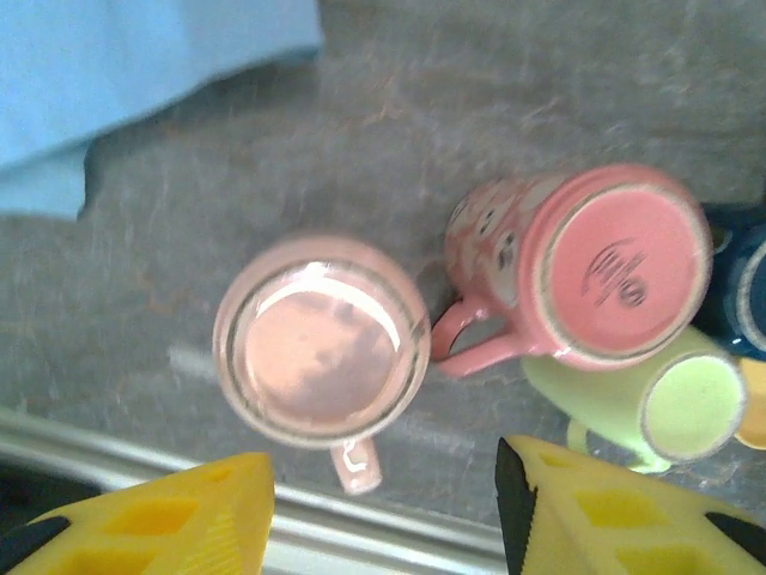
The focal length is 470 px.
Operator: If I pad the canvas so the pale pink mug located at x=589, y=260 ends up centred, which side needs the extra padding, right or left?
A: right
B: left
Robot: A
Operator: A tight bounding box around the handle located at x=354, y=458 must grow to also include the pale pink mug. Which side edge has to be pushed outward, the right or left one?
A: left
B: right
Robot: B
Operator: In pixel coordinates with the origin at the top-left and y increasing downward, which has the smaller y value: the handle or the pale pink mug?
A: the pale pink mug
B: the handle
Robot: A
